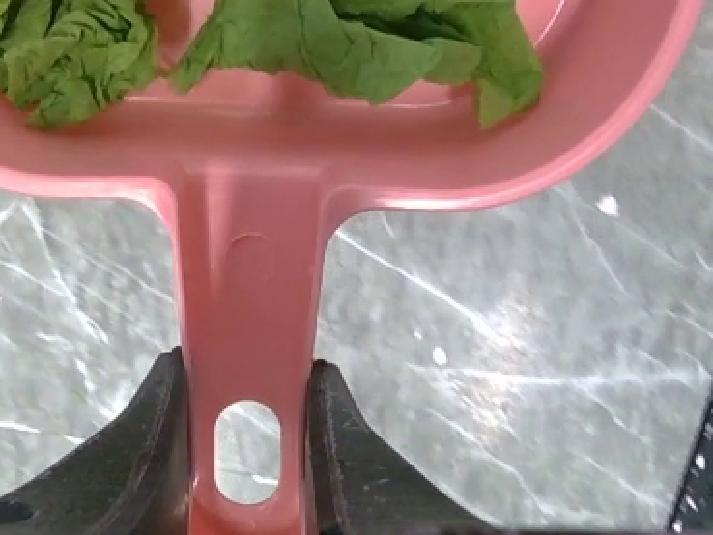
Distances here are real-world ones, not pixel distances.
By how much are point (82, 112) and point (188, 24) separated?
0.027m

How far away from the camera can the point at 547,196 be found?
36.6 cm

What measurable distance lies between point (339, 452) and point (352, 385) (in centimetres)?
28.8

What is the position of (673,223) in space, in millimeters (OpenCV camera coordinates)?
(148, -21, 369)

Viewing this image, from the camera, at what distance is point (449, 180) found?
0.424ft

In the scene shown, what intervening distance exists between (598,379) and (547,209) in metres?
0.089

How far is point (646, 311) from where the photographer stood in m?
0.377

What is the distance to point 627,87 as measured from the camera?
125mm

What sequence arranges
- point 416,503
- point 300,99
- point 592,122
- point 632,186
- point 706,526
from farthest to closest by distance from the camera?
point 706,526 → point 632,186 → point 300,99 → point 592,122 → point 416,503

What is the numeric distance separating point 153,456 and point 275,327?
45 millimetres

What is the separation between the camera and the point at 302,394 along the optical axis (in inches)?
5.41

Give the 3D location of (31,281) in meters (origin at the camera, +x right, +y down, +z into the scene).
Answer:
(-0.165, 0.007, 0.372)

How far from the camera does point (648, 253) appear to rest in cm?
37.2

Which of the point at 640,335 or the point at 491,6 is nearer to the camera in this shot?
the point at 491,6

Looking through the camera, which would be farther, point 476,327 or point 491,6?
point 476,327

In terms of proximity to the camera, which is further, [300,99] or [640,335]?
[640,335]

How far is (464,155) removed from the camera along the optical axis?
0.136 metres

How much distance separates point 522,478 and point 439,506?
330 mm

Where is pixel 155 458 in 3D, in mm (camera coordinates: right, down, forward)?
(-25, 24, 92)

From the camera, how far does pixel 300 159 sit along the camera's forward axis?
0.430 ft

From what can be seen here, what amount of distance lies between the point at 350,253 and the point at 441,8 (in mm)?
239

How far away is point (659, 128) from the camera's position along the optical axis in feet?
1.184

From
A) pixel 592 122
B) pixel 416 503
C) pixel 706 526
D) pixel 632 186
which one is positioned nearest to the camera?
pixel 416 503
